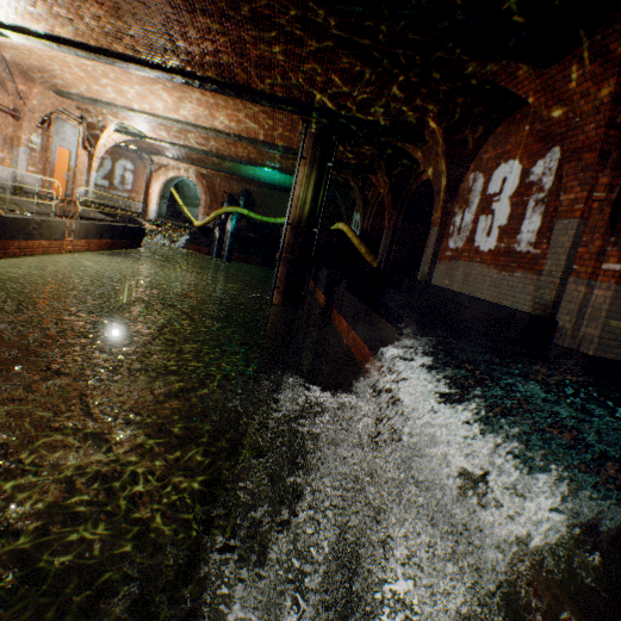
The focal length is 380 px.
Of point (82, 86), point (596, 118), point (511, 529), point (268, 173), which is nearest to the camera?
point (511, 529)

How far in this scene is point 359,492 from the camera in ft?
21.8

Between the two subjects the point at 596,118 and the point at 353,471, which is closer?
the point at 596,118

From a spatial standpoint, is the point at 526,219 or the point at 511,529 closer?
the point at 511,529

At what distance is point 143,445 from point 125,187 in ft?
76.7

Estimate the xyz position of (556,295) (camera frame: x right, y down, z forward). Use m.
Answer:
(3.77, -0.24, 5.81)

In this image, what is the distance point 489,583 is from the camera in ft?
11.2

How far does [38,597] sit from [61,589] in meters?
0.30

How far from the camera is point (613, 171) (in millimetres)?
5237

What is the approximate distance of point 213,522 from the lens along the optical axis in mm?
8163

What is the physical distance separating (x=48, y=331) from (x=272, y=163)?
12.2m

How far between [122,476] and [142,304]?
15.4 m

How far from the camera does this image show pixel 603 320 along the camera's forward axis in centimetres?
520

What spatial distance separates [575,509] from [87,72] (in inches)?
609

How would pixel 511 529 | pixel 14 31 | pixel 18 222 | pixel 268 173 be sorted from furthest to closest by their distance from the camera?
1. pixel 268 173
2. pixel 18 222
3. pixel 14 31
4. pixel 511 529

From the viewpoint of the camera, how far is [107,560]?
23.0 feet

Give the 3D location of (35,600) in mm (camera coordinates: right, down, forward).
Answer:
(-4270, 4490, 6005)

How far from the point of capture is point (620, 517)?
6.93 ft

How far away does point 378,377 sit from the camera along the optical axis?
6.81 metres

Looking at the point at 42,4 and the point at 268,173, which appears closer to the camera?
the point at 42,4

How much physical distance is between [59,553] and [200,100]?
12.3m

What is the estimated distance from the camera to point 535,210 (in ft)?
22.6

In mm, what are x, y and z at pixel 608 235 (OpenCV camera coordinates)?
(4158, -1051, 5275)
